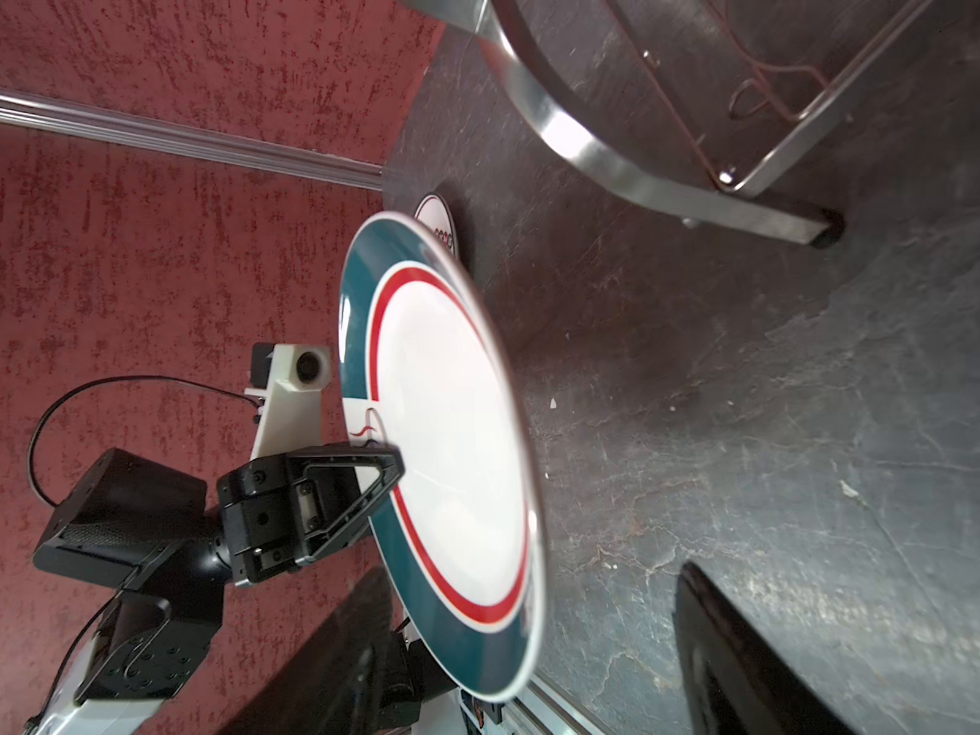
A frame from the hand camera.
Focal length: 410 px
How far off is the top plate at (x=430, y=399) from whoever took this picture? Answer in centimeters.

21.0 centimetres

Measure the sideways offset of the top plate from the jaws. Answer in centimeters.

left by 5.1 centimetres

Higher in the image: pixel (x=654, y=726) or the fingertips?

the fingertips

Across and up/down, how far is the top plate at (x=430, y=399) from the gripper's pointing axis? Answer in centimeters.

left by 5.1 centimetres, down by 2.3 centimetres

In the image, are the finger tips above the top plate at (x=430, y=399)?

no

